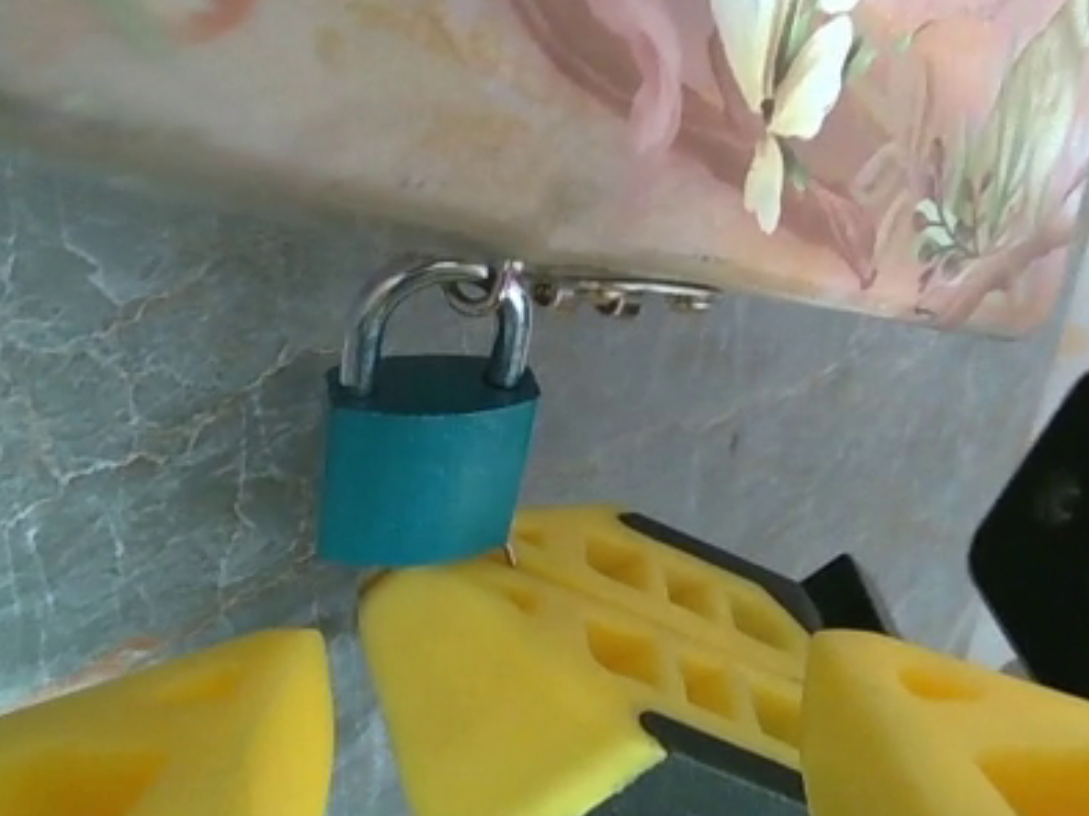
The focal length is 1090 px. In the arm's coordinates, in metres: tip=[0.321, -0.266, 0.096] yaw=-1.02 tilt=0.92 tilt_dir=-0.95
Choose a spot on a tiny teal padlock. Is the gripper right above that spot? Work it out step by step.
Tiny teal padlock: pixel (428, 431)
Going straight down, the gripper lands at: (59, 401)
Offset right in the image ≈ 0.016 m
Offset up in the image ≈ 0.007 m, ignoring height (the point only appears below the landing spot because of the viewpoint)
Image right, in the arm's axes = (cos(yaw), sin(yaw)) = (cos(-1.02), sin(-1.02)) = (0.523, -0.852)
Image up, in the arm's axes = (-sin(yaw), cos(yaw)) = (0.852, 0.523)
Move = offset right · image right + offset up · image up = 0.016 · (0.523, -0.852) + 0.007 · (0.852, 0.523) = (0.014, -0.010) m
Goal = tip + move = (0.321, -0.266) + (0.014, -0.010) = (0.335, -0.276) m
Length of the move = √(0.014² + (-0.010)²) = 0.017 m
Lined up (within 0.02 m)? 0.017 < 0.02, so yes
